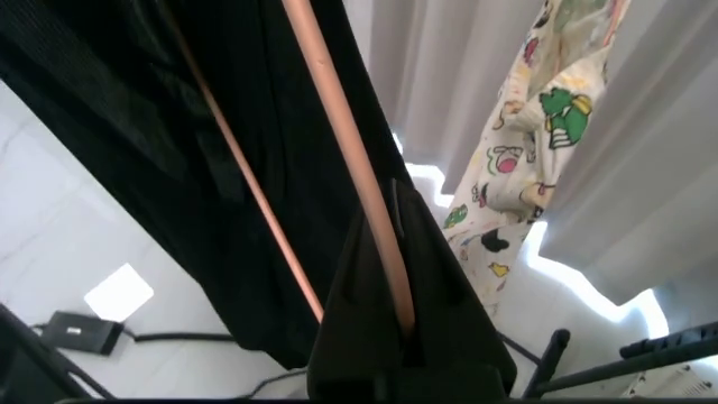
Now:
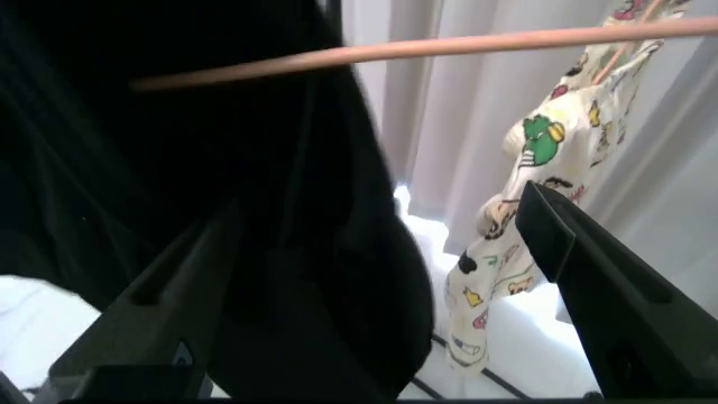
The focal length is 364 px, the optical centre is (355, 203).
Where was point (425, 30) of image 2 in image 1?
out of view
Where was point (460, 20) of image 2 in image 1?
out of view
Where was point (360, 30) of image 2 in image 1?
out of view
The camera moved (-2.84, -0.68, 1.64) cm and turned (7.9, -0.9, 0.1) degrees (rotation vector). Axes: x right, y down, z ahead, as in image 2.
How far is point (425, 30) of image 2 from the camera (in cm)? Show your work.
Match in image 1: out of view, so can't triangulate
Depth by eye ~ 93.1 cm
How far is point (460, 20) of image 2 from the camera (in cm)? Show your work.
Match in image 1: out of view, so can't triangulate
Depth by eye ~ 84.6 cm
